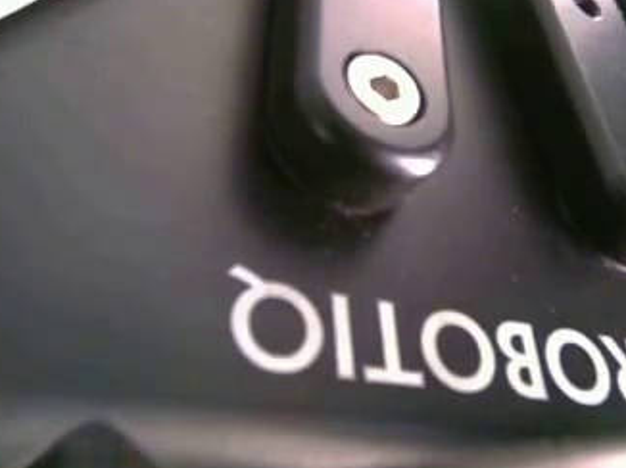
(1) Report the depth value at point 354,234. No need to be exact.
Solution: 7 centimeters
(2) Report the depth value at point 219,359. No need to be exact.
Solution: 6 centimeters
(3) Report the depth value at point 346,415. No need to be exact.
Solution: 6 centimeters
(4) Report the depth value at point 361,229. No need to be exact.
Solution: 7 centimeters
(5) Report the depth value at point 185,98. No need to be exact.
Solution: 7 centimeters
